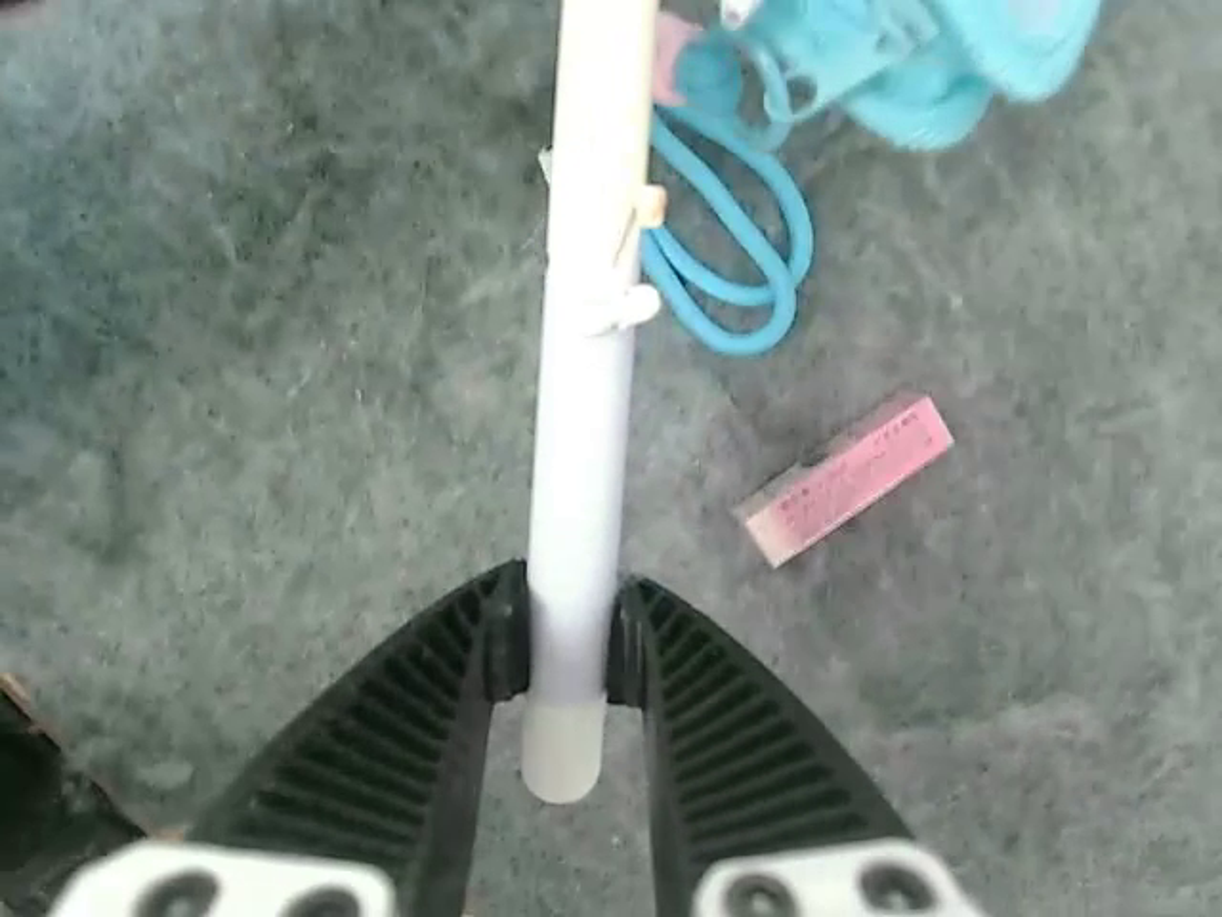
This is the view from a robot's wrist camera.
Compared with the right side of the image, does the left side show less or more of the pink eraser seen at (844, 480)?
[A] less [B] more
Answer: A
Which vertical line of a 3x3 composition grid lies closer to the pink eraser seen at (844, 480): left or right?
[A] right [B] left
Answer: A
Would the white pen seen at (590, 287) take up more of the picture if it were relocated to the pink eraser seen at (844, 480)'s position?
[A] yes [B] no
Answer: B
